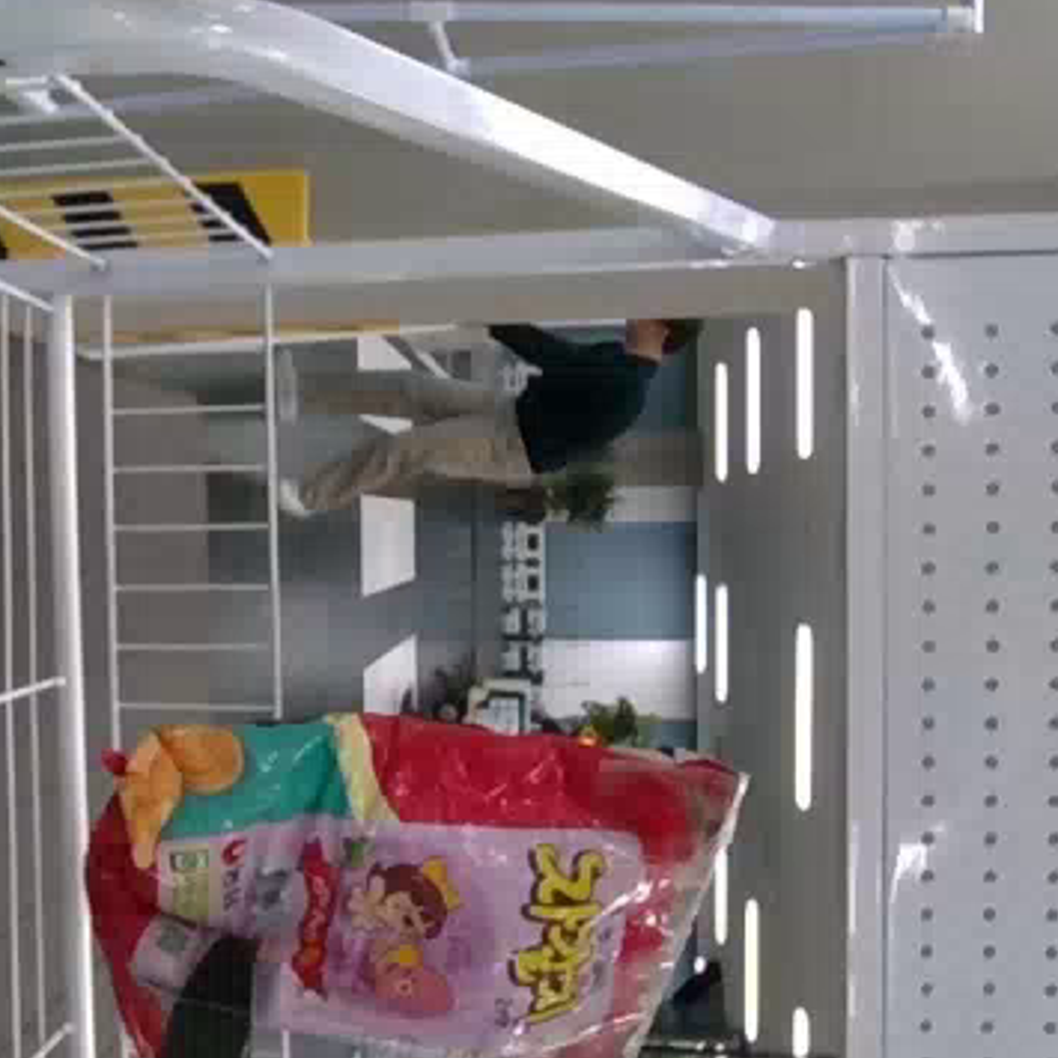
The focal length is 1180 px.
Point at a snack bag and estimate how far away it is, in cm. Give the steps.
Position in the image: (463, 895)
Opposite edges: (87, 869), (690, 921)
Apparent size = sqrt((690 - 87)^2 + (921 - 869)^2) = 605 px
True size ≈ 20.8 cm
Depth = focal length * true size / apparent size = 1180 * 20.8 / 605 = 40.6 cm
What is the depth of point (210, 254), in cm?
51.1
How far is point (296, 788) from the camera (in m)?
0.40
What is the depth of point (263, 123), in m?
1.55
